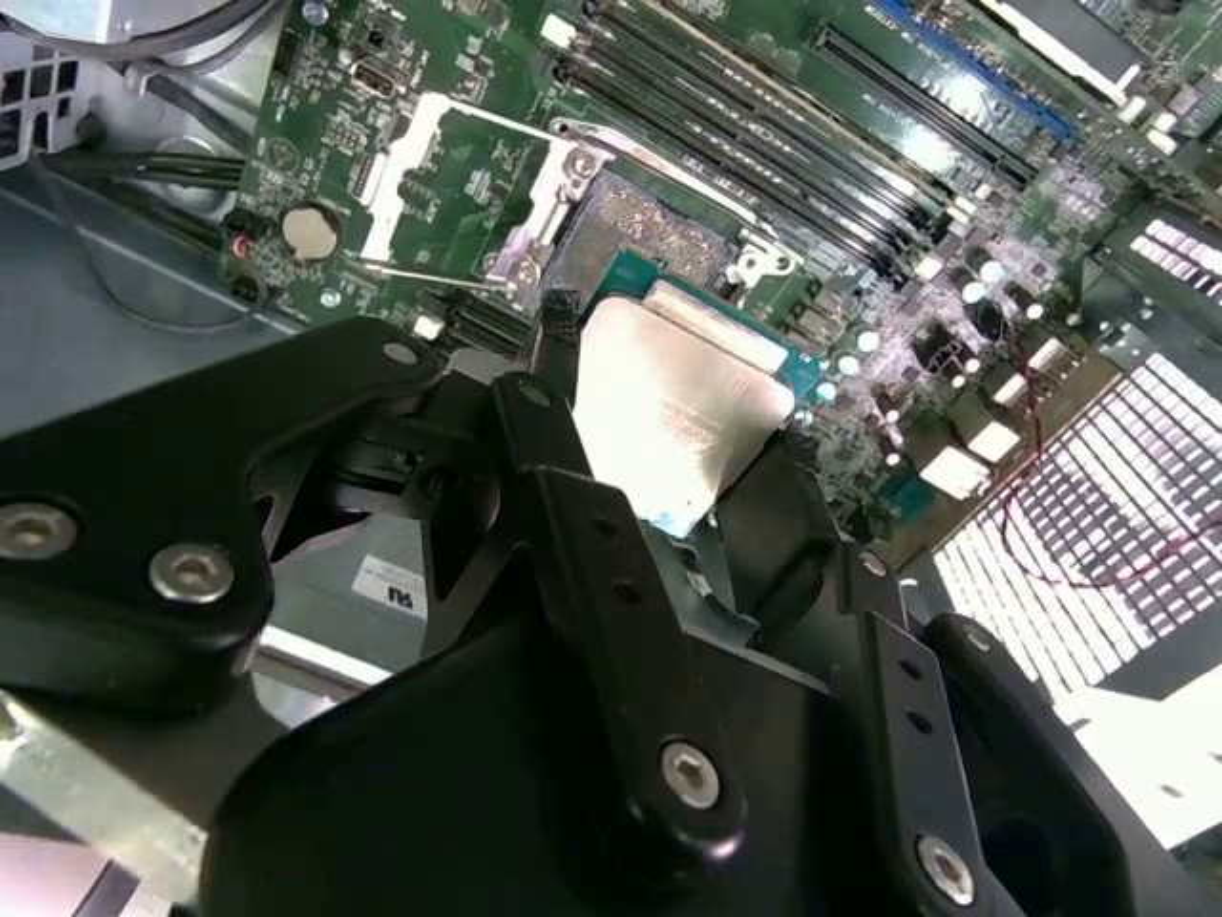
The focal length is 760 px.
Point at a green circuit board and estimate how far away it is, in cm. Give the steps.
Location: (898, 138)
Endpoints: (228, 253), (1087, 253)
Size in the image = 1087 - 228 = 859 px
Physical size: about 31.4 cm
Depth = focal length * physical size / size in the image = 760 * 31.4 / 859 = 27.8 cm
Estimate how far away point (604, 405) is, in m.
0.148
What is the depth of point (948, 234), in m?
0.258
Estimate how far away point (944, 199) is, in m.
0.259
